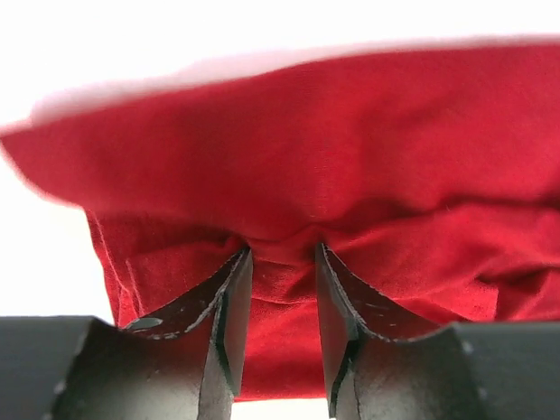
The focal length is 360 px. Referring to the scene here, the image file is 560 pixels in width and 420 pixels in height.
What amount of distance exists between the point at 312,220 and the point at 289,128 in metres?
0.040

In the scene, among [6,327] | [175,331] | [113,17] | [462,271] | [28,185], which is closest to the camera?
[6,327]

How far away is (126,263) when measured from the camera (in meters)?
0.147

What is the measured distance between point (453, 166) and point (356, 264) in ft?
0.191

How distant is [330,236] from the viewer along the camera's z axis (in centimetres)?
15.0

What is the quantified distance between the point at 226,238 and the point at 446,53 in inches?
4.27

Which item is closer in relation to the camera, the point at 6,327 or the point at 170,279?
the point at 6,327

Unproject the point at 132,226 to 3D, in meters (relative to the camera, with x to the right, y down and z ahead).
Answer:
(-0.060, 0.007, 0.143)

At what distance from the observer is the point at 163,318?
0.254 feet

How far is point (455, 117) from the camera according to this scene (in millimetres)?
136

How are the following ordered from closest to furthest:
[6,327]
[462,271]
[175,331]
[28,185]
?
[6,327], [175,331], [28,185], [462,271]

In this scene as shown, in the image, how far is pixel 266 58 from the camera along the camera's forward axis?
11.8 centimetres

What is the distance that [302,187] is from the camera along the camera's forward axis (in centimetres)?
13.5

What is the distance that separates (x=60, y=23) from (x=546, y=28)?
16.1cm

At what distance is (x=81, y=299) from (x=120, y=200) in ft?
0.198

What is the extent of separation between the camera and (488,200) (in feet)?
0.509

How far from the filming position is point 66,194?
132 mm

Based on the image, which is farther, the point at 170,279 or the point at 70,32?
the point at 170,279

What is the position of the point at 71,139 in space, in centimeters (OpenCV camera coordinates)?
(-7.3, -2.5, 12.5)

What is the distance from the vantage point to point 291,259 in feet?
0.497

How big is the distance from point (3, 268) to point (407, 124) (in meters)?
0.175

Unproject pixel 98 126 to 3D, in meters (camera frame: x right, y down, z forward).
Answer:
(-0.063, -0.029, 0.124)

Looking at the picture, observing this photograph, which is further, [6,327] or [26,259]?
[26,259]
